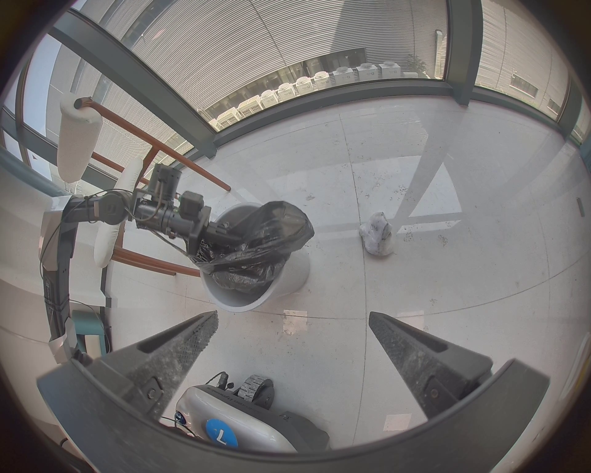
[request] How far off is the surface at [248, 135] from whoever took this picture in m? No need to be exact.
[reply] 0.82 m
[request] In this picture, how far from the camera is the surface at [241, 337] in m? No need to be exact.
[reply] 0.51 m
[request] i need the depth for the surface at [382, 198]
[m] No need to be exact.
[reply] 0.46 m
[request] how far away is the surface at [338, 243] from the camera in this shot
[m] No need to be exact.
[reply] 0.48 m
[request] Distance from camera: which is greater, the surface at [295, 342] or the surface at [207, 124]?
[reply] The surface at [207, 124]
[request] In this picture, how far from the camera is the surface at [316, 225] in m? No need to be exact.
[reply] 0.52 m
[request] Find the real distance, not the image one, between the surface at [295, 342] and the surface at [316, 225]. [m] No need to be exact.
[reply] 0.38 m
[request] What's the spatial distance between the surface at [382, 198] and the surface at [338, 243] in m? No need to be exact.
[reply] 0.20 m
